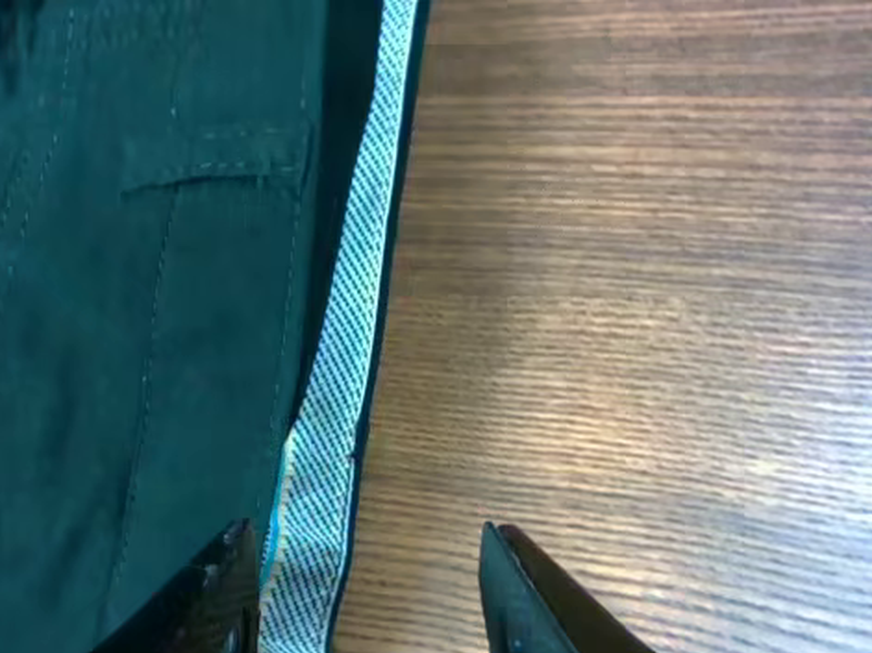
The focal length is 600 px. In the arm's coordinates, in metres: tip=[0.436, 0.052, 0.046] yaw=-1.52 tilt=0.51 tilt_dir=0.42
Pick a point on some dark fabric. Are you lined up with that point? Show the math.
Dark fabric: at (106, 141)
Spot straight below the gripper: (428, 480)
Error right in the picture ≈ -0.105 m
Error up in the picture ≈ 0.099 m
Picture right, in the arm's axes = (cos(yaw), sin(yaw)) = (cos(-1.52), sin(-1.52)) = (0.051, -0.999)
Picture up, in the arm's axes = (-sin(yaw), cos(yaw)) = (0.999, 0.051)
Move = error right × picture right + error up × picture up = -0.105 × (0.051, -0.999) + 0.099 × (0.999, 0.051) = (0.094, 0.110) m
Goal = tip + move = (0.436, 0.052) + (0.094, 0.110) = (0.530, 0.162) m
Distance to move = √(0.094² + 0.110²) = 0.145 m
Lined up (within 0.02 m)? 0.145 ≥ 0.02, so no
